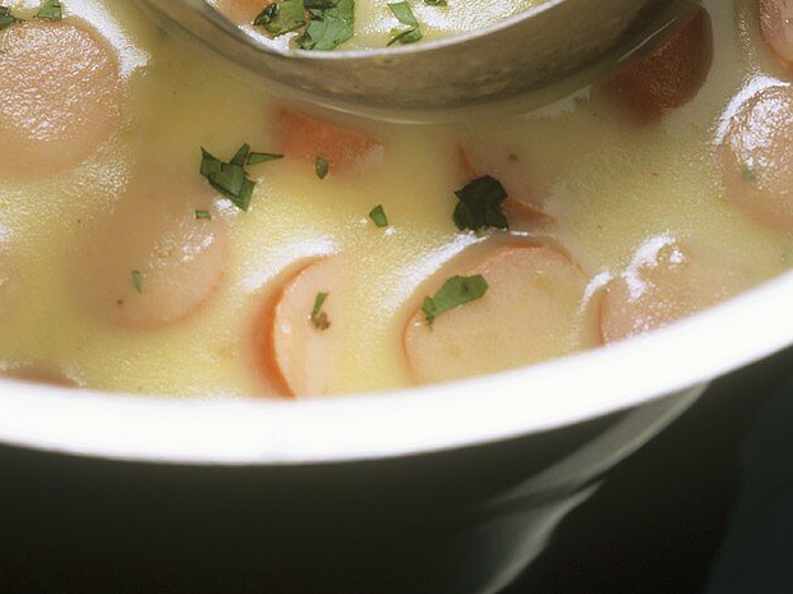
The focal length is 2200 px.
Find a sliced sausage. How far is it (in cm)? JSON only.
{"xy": [501, 313], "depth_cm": 29.6}
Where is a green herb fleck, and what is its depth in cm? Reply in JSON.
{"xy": [312, 17], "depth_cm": 31.3}
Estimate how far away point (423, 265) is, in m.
0.302
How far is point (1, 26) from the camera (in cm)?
31.5
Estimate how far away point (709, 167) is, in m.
0.307
